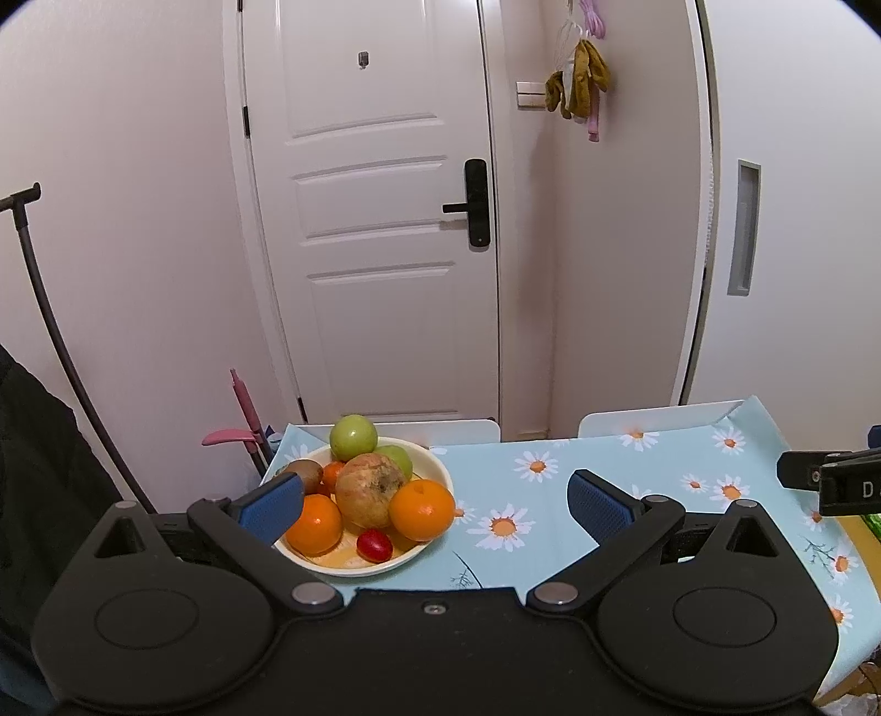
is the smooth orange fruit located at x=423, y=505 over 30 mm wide Yes
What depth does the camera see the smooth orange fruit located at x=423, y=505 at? 339 mm
